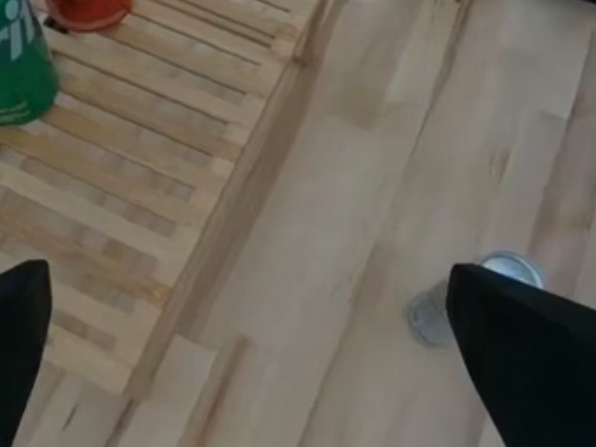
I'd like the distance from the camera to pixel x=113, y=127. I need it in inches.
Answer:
About 14.9 inches
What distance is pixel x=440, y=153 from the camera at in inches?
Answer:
About 23.8 inches
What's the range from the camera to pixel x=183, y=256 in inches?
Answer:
About 13.9 inches
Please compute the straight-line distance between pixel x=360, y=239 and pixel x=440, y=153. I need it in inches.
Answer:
About 5.1 inches
